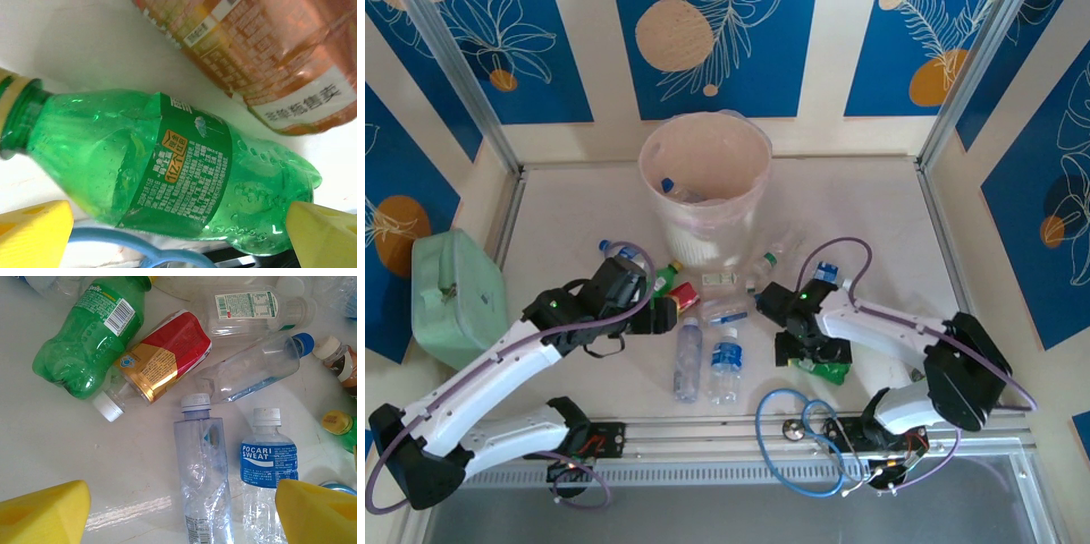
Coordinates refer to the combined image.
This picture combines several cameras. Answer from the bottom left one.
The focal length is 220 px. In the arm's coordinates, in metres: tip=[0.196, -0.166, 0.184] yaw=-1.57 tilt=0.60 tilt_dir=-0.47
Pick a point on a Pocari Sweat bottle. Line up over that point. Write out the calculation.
Pocari Sweat bottle: pixel (270, 469)
Going straight down, the gripper lands at: (139, 451)
Offset right in the image ≈ 0.132 m
Offset up in the image ≈ -0.018 m
Image right, in the arm's axes = (cos(yaw), sin(yaw)) = (cos(-1.57), sin(-1.57)) = (0.001, -1.000)
Image up, in the arm's axes = (-sin(yaw), cos(yaw)) = (1.000, 0.001)
Move = offset right × image right + offset up × image up = 0.132 × (0.001, -1.000) + (-0.018) × (1.000, 0.001) = (-0.018, -0.132) m
Target = tip + move = (0.196, -0.166) + (-0.018, -0.132) = (0.178, -0.298) m
Length of the move = √((-0.018)² + (-0.132)²) = 0.133 m
Lined up before moving (within 0.02 m)? 0.133 ≥ 0.02, so no
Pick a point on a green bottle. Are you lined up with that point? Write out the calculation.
Green bottle: pixel (89, 337)
Going straight down, the gripper lands at: (139, 451)
Offset right in the image ≈ -0.050 m
Offset up in the image ≈ 0.108 m
Image right, in the arm's axes = (cos(yaw), sin(yaw)) = (cos(-1.57), sin(-1.57)) = (0.001, -1.000)
Image up, in the arm's axes = (-sin(yaw), cos(yaw)) = (1.000, 0.001)
Move = offset right × image right + offset up × image up = -0.050 × (0.001, -1.000) + 0.108 × (1.000, 0.001) = (0.108, 0.050) m
Target = tip + move = (0.196, -0.166) + (0.108, 0.050) = (0.304, -0.116) m
Length of the move = √(0.108² + 0.050²) = 0.119 m
Lined up (within 0.02 m)? 0.119 ≥ 0.02, so no
